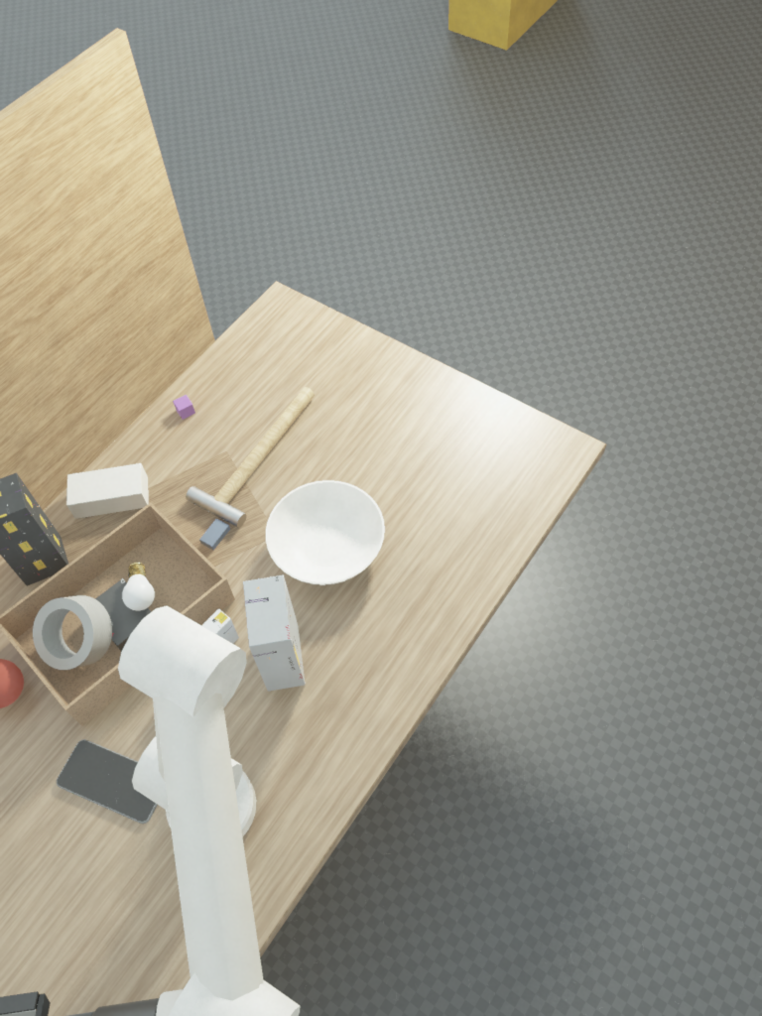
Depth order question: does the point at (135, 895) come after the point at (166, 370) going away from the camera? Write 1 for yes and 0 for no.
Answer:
0
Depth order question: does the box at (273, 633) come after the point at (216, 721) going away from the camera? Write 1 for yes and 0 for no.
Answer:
1
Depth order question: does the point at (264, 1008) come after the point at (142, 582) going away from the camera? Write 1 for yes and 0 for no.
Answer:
0
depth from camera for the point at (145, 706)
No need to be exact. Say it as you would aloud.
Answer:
one hundred thirty-seven centimetres
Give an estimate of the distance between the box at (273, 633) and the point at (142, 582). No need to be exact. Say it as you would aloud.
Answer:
twenty-eight centimetres
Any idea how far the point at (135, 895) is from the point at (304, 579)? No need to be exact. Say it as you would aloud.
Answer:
fifty-one centimetres
